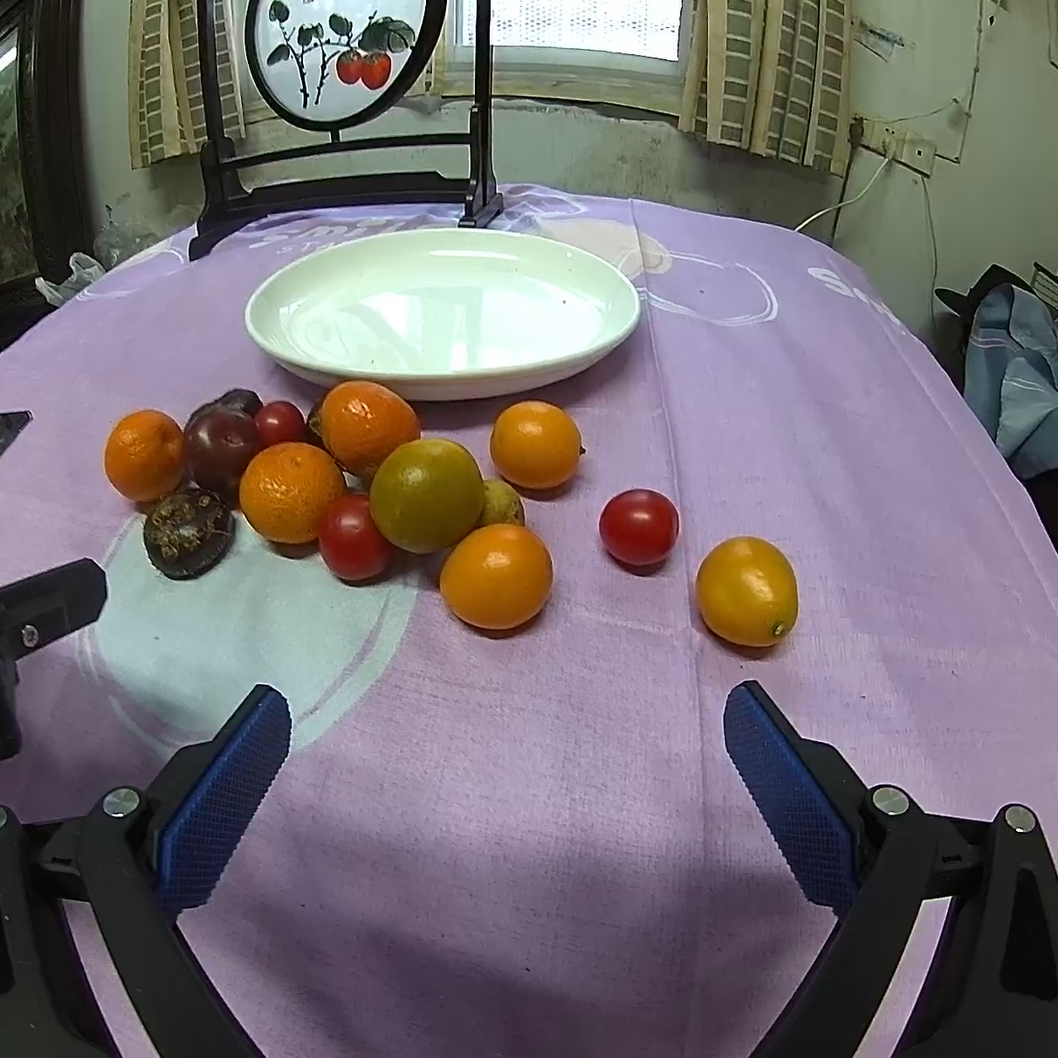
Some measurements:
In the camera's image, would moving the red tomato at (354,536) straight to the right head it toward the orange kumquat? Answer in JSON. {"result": "yes"}
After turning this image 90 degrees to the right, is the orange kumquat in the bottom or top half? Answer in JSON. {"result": "bottom"}
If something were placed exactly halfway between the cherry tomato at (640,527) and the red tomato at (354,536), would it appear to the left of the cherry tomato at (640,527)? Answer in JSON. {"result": "yes"}
